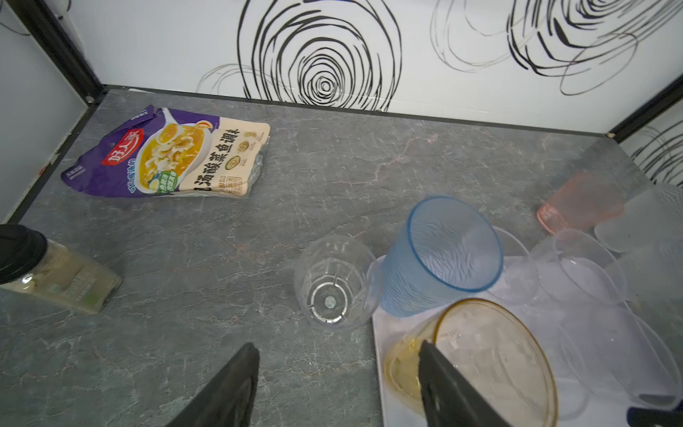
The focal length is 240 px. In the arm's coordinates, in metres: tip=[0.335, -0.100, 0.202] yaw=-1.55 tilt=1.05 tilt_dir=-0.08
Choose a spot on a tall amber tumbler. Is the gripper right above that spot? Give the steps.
Tall amber tumbler: at (480, 351)
Spot straight below the gripper: (309, 368)
Offset right in the image ≈ 0.111 m
Offset up in the image ≈ 0.007 m
Image right, in the arm's axes = (cos(yaw), sin(yaw)) = (cos(-1.55), sin(-1.55)) = (0.021, -1.000)
Image up, in the arm's axes = (-sin(yaw), cos(yaw)) = (1.000, 0.021)
Move = offset right * image right + offset up * image up = 0.111 * (0.021, -1.000) + 0.007 * (1.000, 0.021) = (0.009, -0.111) m
Goal = tip + move = (0.335, -0.100) + (0.009, -0.111) = (0.344, -0.211) m
Distance to move = sqrt(0.009^2 + (-0.111)^2) = 0.111 m
Lined up (within 0.02 m)? 0.111 >= 0.02, so no
